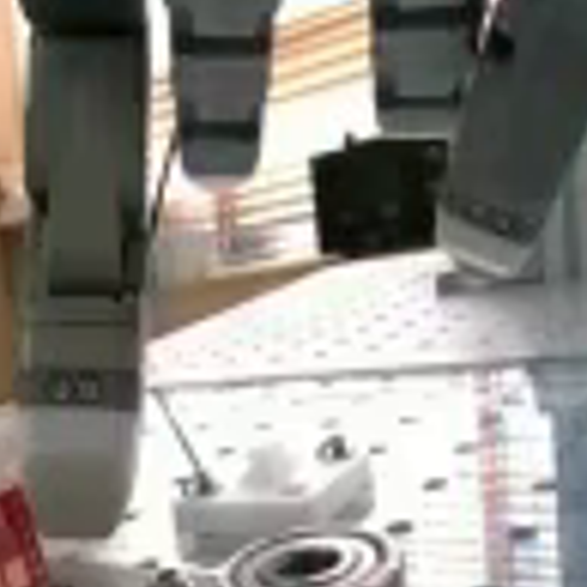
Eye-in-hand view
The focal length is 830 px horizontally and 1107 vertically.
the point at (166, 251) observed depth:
3.120 meters.
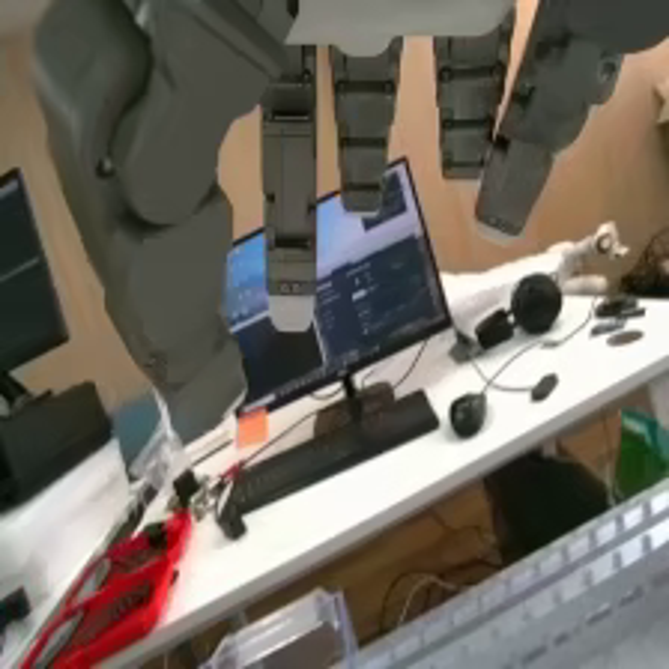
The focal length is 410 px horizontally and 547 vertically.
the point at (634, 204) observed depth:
2.813 meters.
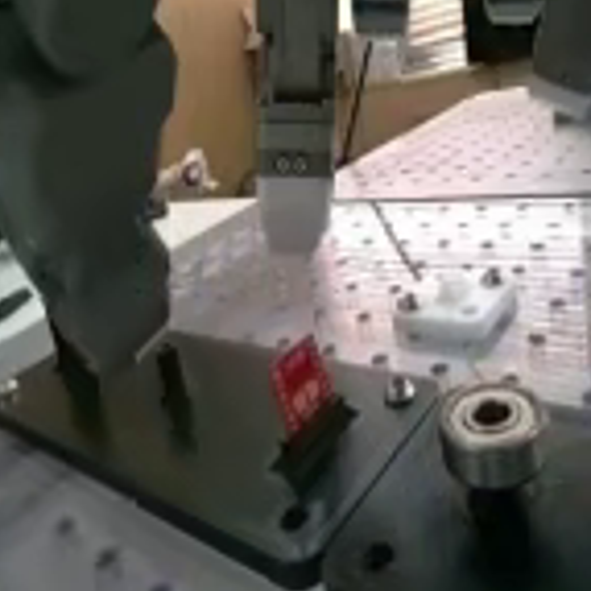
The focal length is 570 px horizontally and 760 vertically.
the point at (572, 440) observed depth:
0.139 meters.
